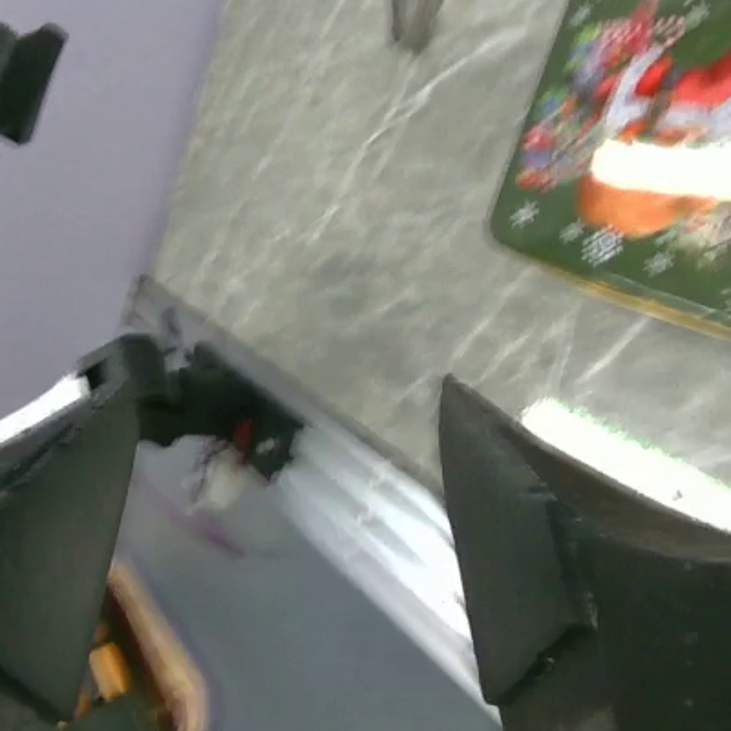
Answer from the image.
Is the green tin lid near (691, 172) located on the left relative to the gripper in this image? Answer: no
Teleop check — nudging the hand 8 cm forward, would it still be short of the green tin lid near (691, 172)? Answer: yes
